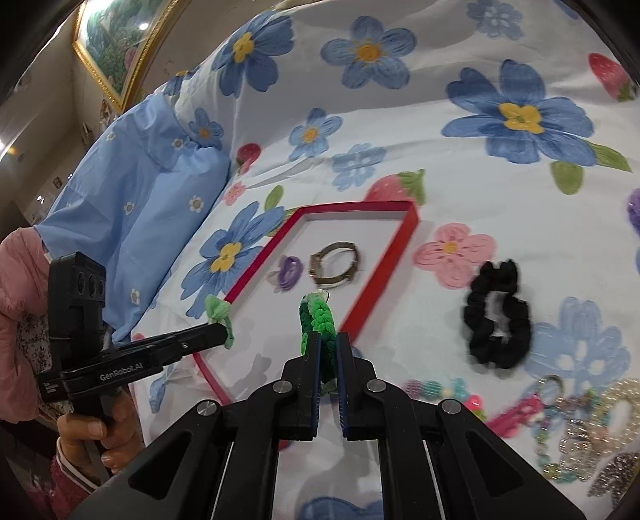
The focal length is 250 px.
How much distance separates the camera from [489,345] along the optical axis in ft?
0.44

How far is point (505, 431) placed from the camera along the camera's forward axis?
10.0cm

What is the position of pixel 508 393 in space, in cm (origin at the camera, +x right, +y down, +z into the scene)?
(12.6, 8.1, 12.0)

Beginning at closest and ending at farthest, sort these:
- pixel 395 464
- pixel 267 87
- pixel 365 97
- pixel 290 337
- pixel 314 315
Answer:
pixel 395 464 < pixel 314 315 < pixel 290 337 < pixel 365 97 < pixel 267 87

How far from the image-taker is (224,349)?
0.999ft

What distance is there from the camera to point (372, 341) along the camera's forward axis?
0.21 m

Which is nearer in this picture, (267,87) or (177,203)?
(267,87)

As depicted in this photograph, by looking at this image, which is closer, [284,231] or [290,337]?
[290,337]

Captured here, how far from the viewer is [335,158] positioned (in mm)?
429

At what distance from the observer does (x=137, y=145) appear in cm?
60.6

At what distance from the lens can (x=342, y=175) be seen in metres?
0.42

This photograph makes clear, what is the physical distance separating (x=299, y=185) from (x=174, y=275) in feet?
1.30

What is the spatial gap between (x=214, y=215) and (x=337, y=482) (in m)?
0.65

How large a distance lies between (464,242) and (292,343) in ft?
0.68

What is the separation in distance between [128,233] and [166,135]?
370mm

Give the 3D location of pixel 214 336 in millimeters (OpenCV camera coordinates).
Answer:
(-93, 52, 187)

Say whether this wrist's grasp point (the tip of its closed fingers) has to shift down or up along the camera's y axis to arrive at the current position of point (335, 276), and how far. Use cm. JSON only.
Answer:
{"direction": "up", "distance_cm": 3.4}

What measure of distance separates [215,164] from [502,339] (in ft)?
2.56

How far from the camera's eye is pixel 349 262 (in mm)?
289

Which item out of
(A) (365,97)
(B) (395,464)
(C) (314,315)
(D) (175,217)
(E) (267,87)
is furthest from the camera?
(D) (175,217)

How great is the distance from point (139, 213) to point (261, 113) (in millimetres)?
507

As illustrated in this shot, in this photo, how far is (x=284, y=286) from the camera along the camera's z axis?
1.039ft

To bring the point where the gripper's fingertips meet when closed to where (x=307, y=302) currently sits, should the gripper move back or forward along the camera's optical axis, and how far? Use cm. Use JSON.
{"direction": "forward", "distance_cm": 2.5}

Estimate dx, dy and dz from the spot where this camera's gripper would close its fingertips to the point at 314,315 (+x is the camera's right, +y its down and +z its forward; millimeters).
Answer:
(-8, -12, 17)

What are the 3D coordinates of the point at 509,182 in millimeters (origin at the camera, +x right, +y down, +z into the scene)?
(212, -107, 211)

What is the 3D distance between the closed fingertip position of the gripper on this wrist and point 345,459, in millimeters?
103

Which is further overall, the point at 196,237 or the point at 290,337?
the point at 196,237
